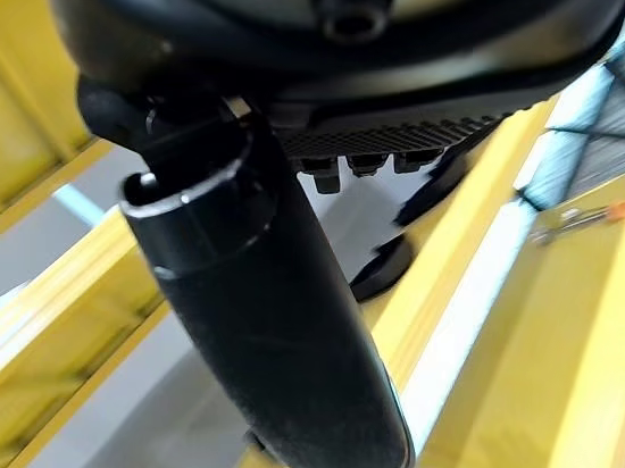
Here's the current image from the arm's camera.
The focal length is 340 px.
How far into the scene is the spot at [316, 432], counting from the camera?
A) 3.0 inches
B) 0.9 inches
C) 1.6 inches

A

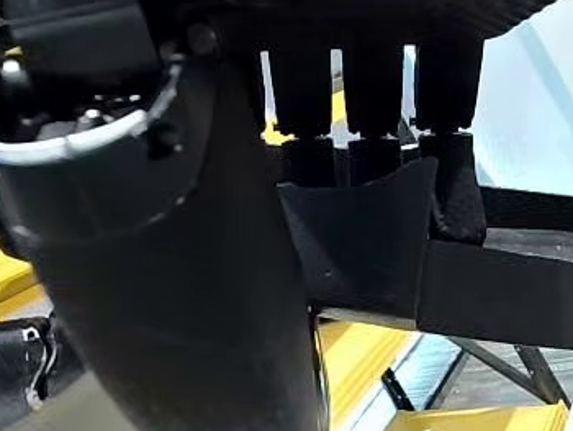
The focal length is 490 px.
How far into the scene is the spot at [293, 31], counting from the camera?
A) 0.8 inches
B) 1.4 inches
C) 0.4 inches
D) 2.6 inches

D

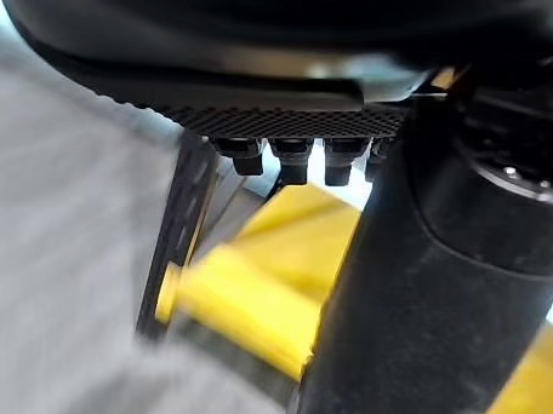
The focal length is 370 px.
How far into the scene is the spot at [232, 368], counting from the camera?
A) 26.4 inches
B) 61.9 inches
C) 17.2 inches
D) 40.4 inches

A

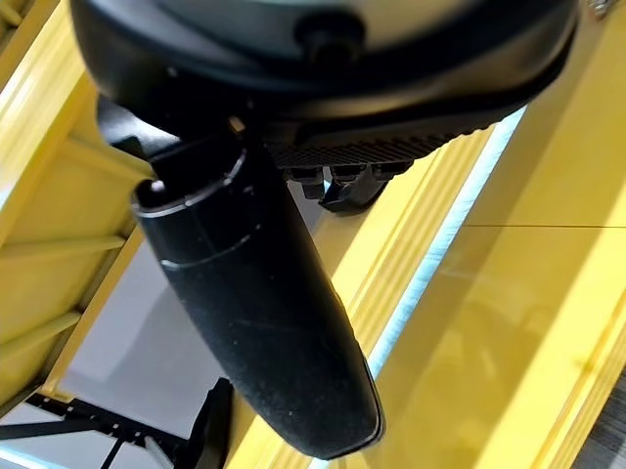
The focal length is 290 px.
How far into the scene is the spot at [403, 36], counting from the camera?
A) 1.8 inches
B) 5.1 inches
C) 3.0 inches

A

